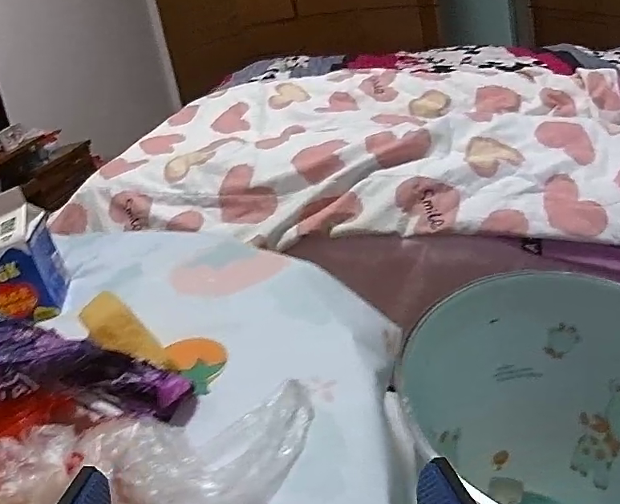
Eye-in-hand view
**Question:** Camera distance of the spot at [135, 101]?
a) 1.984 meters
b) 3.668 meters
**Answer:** b

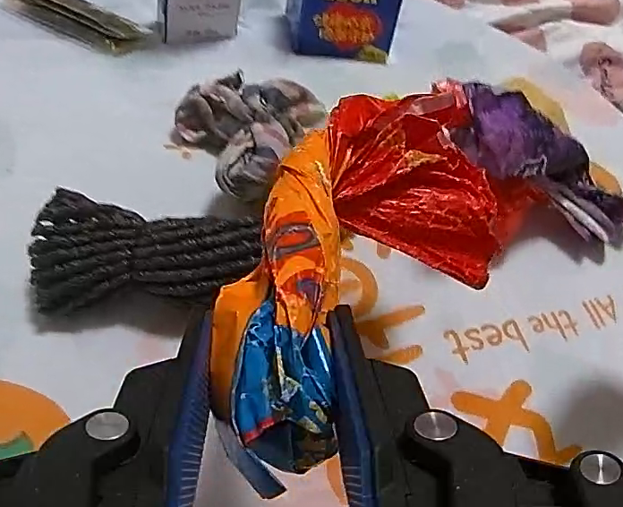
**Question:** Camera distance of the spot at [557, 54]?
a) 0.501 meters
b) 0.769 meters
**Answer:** b

